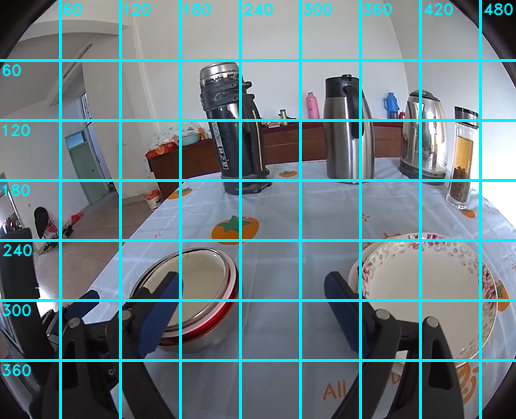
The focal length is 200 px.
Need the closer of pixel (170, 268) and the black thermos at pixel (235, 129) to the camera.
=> Pixel (170, 268)
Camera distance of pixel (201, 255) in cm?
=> 21.3 centimetres
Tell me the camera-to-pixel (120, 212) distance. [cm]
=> 311.0 centimetres
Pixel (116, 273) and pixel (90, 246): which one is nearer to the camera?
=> Pixel (116, 273)
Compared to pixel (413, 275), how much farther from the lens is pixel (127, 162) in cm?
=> 276.0 centimetres
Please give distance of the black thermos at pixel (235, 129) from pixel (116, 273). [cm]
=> 39.8 centimetres
